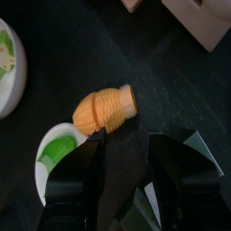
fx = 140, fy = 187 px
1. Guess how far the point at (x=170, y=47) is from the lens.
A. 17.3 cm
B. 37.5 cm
A. 17.3 cm
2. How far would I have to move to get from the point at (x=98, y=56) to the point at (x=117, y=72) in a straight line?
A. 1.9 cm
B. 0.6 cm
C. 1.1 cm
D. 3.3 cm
D. 3.3 cm
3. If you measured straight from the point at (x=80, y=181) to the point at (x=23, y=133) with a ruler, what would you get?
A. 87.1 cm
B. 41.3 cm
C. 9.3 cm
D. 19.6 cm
D. 19.6 cm
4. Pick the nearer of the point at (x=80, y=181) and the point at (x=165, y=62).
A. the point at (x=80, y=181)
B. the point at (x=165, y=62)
A. the point at (x=80, y=181)
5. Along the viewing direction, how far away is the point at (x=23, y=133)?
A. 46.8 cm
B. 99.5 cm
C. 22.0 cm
C. 22.0 cm
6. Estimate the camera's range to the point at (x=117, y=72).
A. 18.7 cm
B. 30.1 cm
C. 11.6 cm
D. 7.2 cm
A. 18.7 cm
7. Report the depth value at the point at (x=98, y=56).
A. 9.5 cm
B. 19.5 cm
B. 19.5 cm
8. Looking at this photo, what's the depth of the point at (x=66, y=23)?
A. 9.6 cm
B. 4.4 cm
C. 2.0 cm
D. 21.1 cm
D. 21.1 cm
